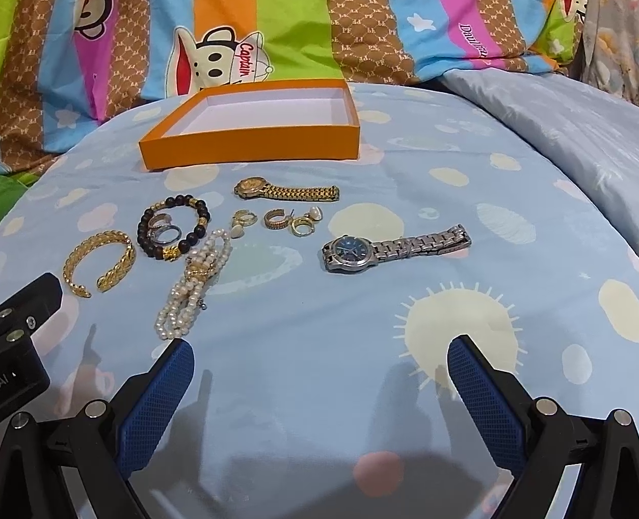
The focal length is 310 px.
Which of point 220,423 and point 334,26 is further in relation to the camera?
point 334,26

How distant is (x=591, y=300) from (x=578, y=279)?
0.060 feet

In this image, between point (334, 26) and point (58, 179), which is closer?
point (58, 179)

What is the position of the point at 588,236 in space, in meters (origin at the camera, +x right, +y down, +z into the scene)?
(0.224, -0.018, 0.192)

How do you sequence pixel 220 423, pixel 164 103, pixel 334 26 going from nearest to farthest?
pixel 220 423 < pixel 164 103 < pixel 334 26

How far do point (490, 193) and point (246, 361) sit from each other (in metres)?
0.222

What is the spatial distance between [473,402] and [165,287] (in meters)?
0.163

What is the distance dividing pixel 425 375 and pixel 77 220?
11.50 inches

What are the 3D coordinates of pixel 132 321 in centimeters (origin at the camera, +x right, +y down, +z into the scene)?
(-10.2, 3.4, 15.0)

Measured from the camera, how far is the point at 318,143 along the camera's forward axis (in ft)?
0.846

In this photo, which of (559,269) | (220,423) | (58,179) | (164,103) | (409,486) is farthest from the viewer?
(164,103)

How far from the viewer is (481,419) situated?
80 millimetres

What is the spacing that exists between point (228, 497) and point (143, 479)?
3.8 centimetres

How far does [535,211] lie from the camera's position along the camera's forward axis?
0.703 ft

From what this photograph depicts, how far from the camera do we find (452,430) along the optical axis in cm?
10.8

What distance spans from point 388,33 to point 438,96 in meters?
0.209

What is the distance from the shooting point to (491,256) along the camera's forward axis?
0.585 feet

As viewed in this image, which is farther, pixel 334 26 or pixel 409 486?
pixel 334 26

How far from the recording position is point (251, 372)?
131 millimetres

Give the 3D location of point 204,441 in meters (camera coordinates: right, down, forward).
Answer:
(-0.047, 0.074, 0.108)

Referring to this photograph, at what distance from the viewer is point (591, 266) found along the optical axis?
16.8cm

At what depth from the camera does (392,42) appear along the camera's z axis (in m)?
0.525

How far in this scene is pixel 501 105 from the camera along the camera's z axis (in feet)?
1.183
